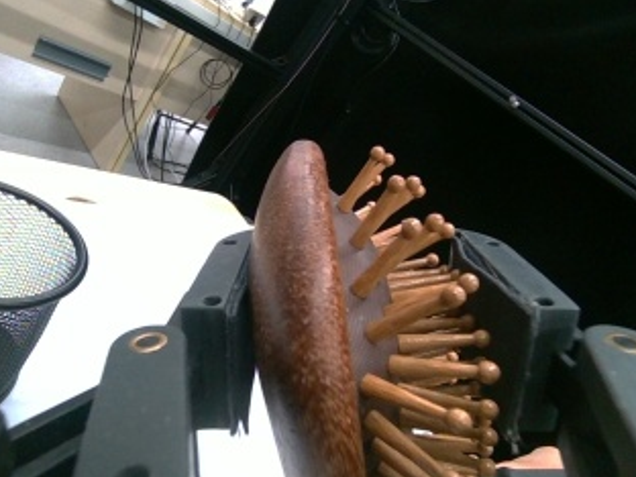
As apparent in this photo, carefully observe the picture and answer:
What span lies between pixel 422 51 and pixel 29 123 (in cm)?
138.8

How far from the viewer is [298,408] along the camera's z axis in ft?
0.216

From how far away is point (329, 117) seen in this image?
1538 mm

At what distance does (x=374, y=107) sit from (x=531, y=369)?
1448 mm

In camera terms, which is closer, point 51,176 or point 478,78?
point 51,176

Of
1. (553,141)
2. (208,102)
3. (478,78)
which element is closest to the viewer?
(553,141)

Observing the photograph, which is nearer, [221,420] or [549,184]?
[221,420]

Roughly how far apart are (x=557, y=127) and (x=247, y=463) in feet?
3.426

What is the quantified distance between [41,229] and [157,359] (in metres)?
0.212

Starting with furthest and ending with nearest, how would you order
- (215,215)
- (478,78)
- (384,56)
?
(384,56) → (478,78) → (215,215)

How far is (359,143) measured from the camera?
1478mm

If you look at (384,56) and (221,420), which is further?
(384,56)

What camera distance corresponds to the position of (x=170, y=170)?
1.853 metres

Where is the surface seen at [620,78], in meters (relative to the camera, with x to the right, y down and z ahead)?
(0.694, -0.368, 1.020)

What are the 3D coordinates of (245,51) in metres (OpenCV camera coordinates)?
(-0.208, -0.535, 1.265)

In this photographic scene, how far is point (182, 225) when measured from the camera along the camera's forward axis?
50.9 cm

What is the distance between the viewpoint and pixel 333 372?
6.6 cm

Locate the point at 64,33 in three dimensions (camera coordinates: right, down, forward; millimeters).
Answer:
(-727, -587, 1248)

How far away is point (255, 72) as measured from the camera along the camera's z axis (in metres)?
1.372

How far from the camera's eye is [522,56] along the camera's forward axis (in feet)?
3.771

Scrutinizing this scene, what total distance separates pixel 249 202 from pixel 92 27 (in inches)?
28.07

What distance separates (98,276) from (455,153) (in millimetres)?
1095

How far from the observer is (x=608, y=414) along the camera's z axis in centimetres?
6.1
